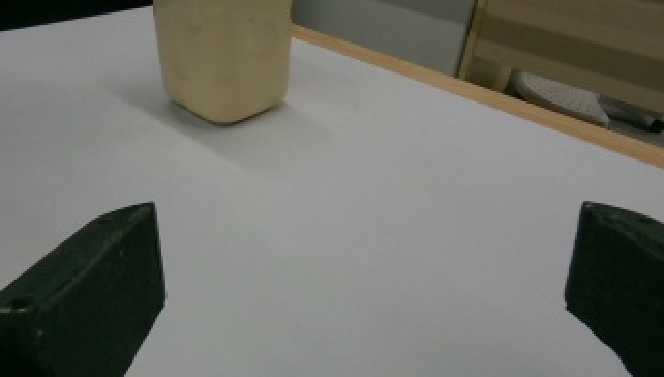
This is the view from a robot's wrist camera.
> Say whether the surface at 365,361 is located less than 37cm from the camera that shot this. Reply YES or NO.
YES
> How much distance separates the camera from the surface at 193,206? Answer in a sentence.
From where the picture was taken, the surface at 193,206 is about 26.6cm away.
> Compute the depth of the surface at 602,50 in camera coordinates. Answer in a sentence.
The camera depth at the surface at 602,50 is 127.0cm.
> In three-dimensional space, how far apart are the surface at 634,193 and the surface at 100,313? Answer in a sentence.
The distance from the surface at 634,193 to the surface at 100,313 is 36.2cm.
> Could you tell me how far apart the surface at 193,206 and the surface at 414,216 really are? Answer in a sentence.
The Euclidean distance from the surface at 193,206 to the surface at 414,216 measures 13.5cm.
